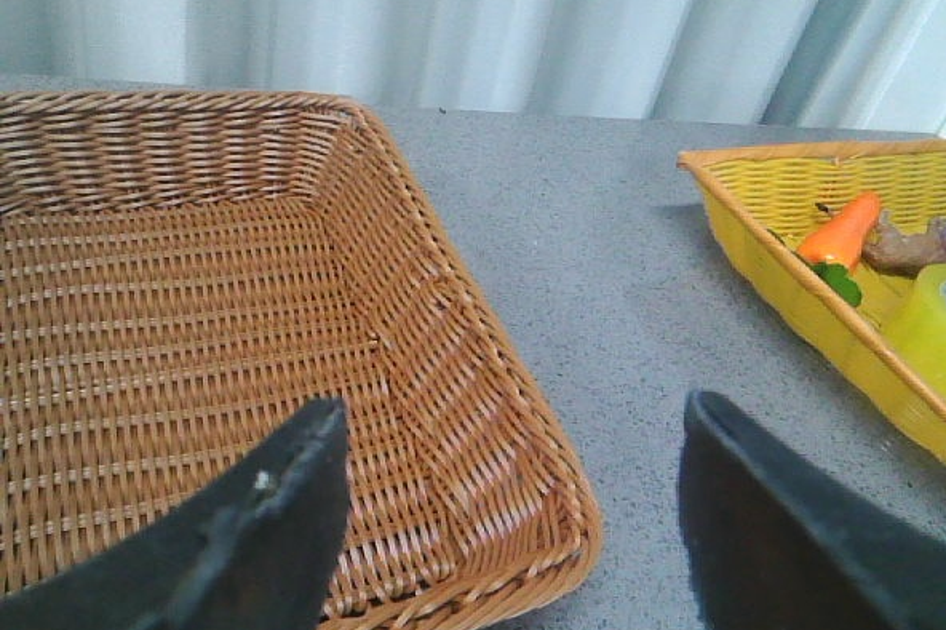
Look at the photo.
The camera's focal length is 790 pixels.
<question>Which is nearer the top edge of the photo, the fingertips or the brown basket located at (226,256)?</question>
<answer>The brown basket located at (226,256)</answer>
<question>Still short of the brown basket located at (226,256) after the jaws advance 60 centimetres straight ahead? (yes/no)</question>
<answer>No</answer>
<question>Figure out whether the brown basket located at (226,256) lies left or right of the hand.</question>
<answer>left</answer>
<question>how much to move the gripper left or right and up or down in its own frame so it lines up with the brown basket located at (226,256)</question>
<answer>14.8 centimetres to the left, 7.2 centimetres down</answer>
